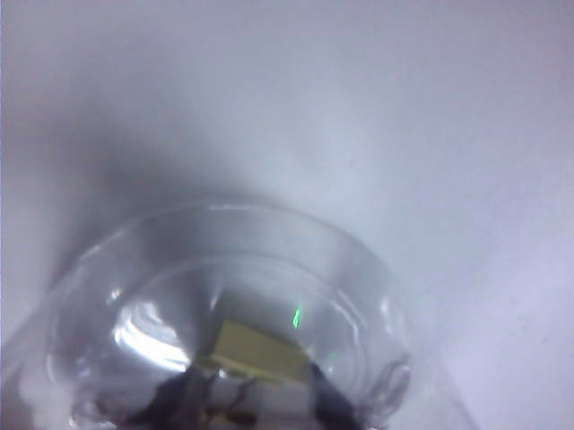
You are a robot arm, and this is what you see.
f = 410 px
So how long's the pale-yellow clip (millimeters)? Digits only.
26
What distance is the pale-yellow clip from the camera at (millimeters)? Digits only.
100
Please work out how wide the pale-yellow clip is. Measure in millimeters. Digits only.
10
